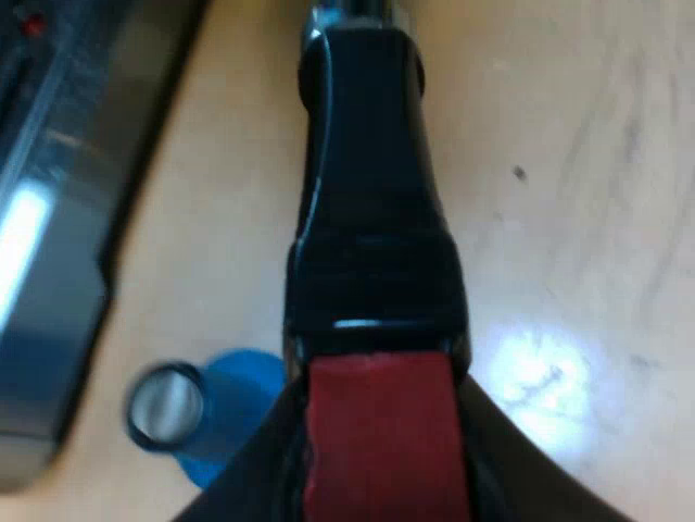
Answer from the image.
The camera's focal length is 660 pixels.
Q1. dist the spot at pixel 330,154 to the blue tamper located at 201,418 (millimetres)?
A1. 88 mm

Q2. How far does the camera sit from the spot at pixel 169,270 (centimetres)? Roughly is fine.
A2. 26 cm

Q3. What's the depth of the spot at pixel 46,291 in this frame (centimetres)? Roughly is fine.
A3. 22 cm

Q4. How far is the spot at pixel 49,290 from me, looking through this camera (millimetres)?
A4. 224 mm

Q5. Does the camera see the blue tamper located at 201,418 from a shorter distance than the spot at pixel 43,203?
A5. yes

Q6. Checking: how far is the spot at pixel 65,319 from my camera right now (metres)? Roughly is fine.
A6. 0.23 m

